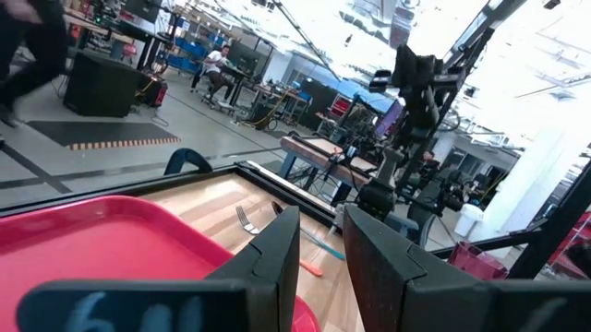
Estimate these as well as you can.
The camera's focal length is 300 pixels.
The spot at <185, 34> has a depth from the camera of 547.4 cm.
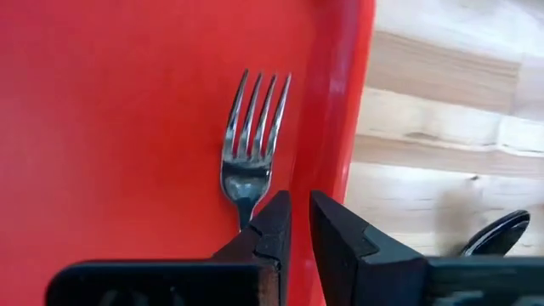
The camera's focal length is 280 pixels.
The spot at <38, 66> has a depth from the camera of 11.2 cm.
